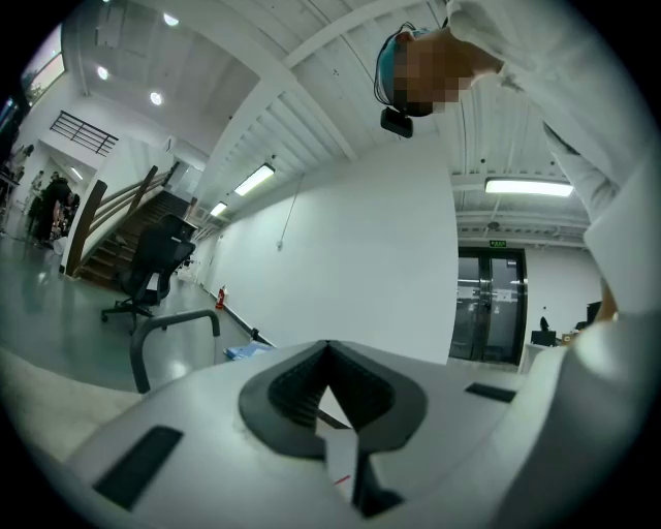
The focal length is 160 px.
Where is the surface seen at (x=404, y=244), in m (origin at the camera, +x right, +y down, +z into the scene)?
(0.540, -0.151, 1.093)

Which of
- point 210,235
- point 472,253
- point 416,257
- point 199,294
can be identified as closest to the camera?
point 416,257

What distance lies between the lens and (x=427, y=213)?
1050mm

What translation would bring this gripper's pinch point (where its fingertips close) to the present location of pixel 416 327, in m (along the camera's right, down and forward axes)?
(0.536, 0.346, 0.778)

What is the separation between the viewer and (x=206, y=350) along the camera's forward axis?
108.1 cm

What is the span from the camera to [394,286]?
105.2 centimetres

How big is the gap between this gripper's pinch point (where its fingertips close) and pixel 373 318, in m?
1.059

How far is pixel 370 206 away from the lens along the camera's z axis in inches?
54.08

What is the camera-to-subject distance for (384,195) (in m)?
1.315

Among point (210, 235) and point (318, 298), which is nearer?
point (318, 298)

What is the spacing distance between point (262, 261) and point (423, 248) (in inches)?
79.91

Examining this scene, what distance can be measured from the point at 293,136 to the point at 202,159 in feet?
20.933

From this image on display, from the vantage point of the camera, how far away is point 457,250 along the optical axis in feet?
2.831

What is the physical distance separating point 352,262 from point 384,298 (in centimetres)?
40.1

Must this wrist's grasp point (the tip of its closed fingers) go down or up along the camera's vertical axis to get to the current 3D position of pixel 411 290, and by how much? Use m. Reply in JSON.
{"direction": "down", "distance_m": 0.123}

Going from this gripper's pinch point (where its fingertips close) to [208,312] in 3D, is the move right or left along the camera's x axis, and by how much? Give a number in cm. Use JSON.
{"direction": "left", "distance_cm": 55.4}

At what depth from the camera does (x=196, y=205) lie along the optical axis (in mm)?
3320

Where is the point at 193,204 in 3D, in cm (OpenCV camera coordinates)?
(-342.7, -151.1, 298.8)

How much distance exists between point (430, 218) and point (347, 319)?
1.000 meters

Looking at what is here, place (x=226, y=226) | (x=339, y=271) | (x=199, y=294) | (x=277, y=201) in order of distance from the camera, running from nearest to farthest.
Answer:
1. (x=339, y=271)
2. (x=277, y=201)
3. (x=199, y=294)
4. (x=226, y=226)

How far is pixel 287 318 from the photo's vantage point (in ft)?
5.099

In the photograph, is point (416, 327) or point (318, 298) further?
point (318, 298)

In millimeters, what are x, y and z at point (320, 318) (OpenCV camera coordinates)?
(-96, 474, 1322)

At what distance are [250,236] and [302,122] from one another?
2.103 meters

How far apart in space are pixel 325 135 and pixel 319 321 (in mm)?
2083

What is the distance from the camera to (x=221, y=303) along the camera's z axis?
261.4cm

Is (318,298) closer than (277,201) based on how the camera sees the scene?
Yes
